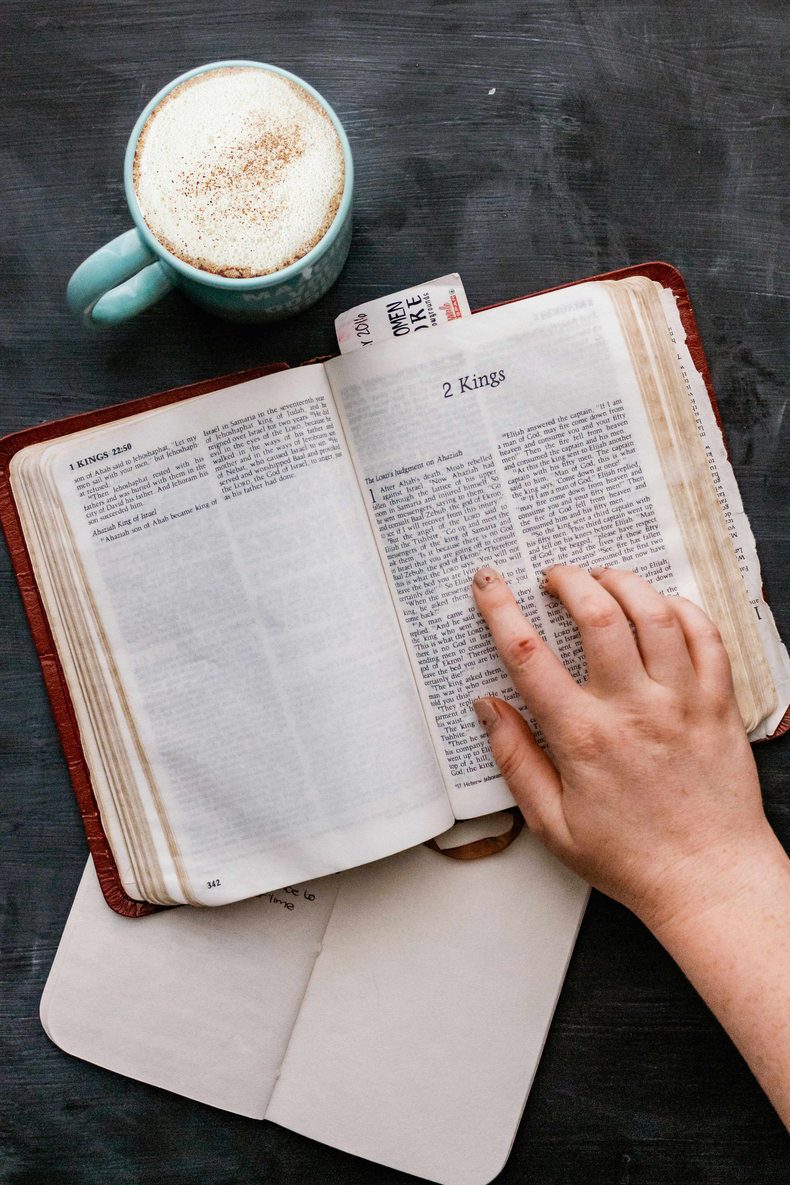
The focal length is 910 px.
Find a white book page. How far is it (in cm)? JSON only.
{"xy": [251, 637], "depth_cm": 40.0}
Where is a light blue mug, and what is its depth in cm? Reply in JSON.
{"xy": [220, 295], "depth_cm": 34.6}
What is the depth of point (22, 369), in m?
0.41
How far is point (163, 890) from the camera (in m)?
0.41
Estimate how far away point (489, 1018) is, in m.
0.42
